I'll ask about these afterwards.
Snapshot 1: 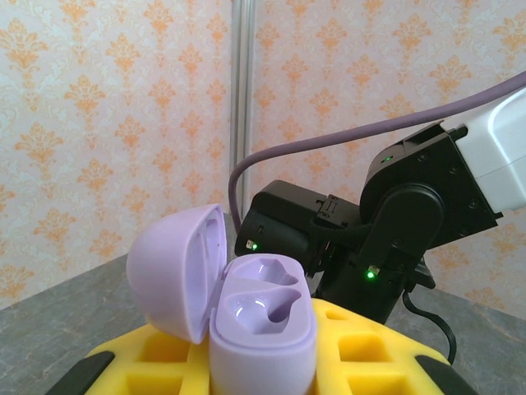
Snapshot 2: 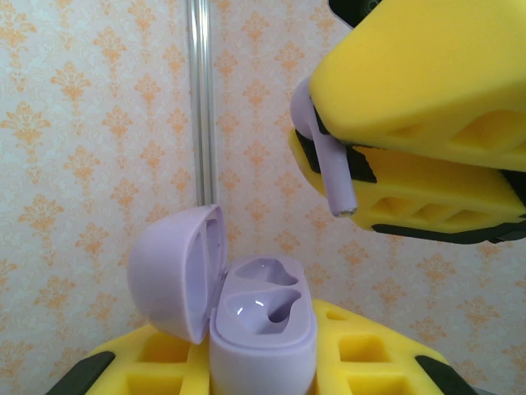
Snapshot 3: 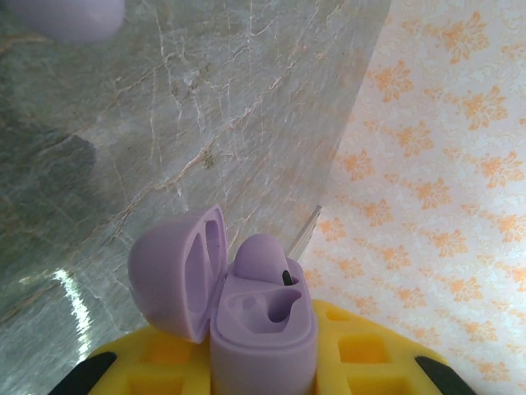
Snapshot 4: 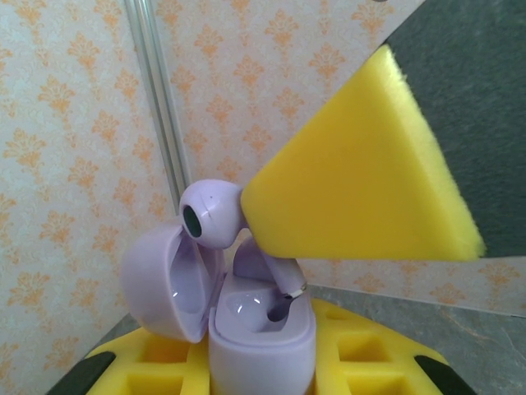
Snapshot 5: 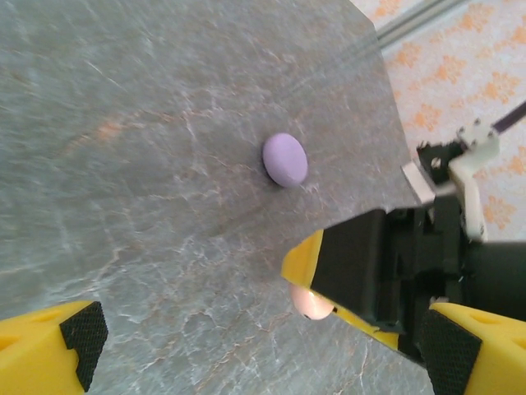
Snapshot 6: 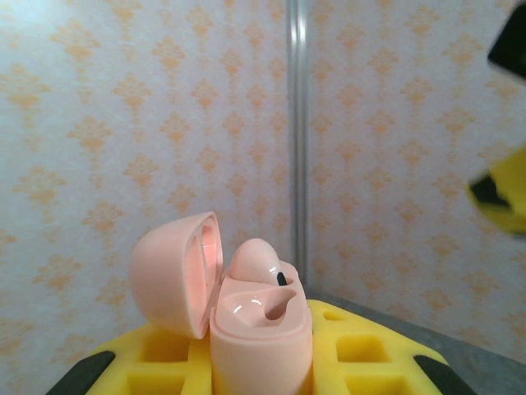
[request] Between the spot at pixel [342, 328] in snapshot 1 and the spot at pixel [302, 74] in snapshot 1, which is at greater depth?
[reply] spot at pixel [302, 74] in snapshot 1
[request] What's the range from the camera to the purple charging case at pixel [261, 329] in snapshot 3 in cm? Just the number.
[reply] 6.2
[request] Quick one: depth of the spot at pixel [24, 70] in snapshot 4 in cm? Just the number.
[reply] 43.7
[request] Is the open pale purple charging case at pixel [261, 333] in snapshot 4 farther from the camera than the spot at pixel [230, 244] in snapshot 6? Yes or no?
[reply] no
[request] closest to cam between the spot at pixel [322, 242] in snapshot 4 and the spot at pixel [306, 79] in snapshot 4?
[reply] spot at pixel [322, 242] in snapshot 4
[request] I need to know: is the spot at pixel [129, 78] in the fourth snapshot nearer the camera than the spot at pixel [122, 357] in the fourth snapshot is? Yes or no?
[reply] no
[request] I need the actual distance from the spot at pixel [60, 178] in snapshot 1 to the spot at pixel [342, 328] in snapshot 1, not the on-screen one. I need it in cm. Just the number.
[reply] 51.6
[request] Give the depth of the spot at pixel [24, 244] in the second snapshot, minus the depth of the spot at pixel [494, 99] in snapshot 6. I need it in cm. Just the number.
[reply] -11.3
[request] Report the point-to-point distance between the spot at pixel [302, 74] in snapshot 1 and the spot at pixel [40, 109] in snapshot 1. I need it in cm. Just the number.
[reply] 46.1
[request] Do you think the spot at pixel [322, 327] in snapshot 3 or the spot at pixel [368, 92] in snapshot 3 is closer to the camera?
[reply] spot at pixel [322, 327] in snapshot 3
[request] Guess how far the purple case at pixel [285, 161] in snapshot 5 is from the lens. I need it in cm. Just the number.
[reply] 28.1
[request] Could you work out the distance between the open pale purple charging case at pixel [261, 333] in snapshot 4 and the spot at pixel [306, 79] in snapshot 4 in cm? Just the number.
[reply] 54.8
